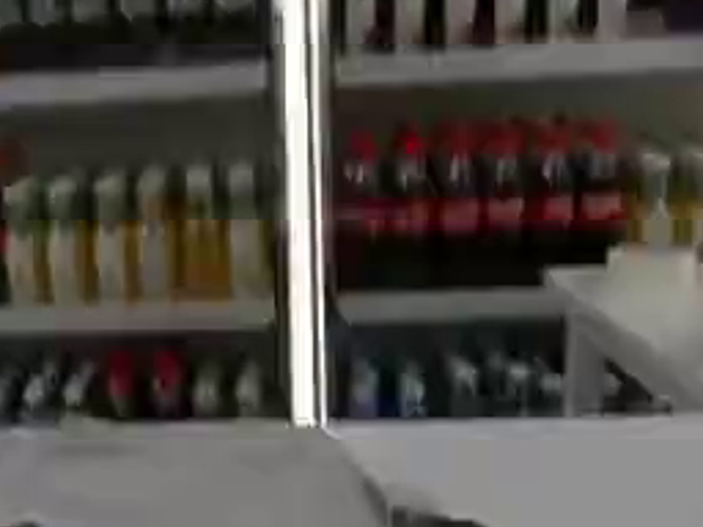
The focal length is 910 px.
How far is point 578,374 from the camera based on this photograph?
1.283 m

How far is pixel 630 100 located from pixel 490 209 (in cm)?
48.3

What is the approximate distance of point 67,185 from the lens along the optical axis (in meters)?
1.417

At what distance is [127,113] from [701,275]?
1.016 m

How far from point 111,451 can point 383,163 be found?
90.5 centimetres

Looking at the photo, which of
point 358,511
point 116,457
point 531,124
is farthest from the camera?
point 531,124

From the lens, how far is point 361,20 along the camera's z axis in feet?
4.622

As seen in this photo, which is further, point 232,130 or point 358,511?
point 232,130

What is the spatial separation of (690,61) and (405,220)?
0.460 m

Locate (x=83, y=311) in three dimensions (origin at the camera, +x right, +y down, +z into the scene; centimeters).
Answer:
(-42.2, 7.4, 139.0)

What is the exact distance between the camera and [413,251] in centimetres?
147.2

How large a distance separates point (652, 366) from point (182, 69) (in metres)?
0.815

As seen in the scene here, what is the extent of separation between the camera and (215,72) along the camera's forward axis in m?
1.382

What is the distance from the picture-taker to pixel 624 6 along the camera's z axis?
1.448 meters

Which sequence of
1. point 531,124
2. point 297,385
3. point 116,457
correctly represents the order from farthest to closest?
point 531,124 → point 297,385 → point 116,457

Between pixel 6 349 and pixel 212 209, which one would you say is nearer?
pixel 212 209

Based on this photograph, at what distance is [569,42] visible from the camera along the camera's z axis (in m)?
1.455

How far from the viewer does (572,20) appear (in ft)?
4.747

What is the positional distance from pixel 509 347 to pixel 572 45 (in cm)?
49.2

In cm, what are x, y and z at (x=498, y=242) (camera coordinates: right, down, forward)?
(21.8, -2.8, 146.8)

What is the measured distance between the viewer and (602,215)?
145.2 cm

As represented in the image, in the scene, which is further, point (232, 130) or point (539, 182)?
point (232, 130)

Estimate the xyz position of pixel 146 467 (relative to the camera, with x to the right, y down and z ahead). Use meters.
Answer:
(-0.137, 0.137, 0.592)
